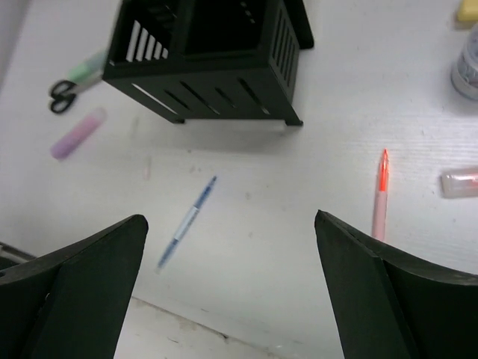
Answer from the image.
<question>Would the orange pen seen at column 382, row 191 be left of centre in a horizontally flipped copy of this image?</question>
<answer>Yes</answer>
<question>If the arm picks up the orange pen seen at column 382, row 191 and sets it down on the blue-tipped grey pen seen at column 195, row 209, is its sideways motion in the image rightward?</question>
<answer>No</answer>
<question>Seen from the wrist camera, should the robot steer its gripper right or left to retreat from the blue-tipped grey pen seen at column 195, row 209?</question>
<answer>Right</answer>
